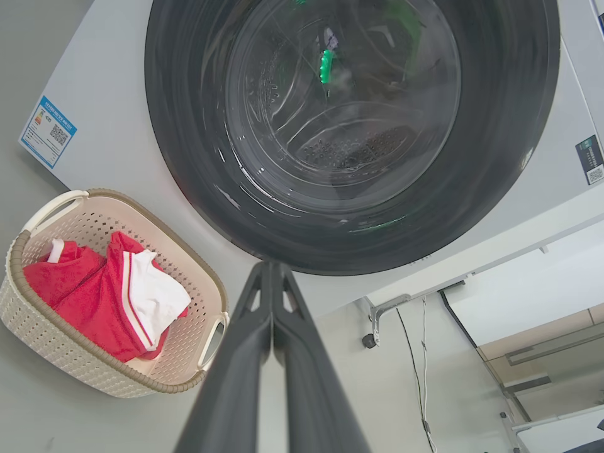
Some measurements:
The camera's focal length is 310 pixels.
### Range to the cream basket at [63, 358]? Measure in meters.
Approximately 0.328 meters.

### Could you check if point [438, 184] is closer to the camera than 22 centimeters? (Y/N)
N.

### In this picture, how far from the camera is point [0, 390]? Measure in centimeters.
Approximately 29.6 centimeters.

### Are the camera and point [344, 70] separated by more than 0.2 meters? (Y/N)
Y.

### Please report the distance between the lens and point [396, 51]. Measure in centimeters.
Approximately 35.8 centimeters.

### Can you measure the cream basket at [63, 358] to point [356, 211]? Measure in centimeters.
Approximately 40.7 centimeters.

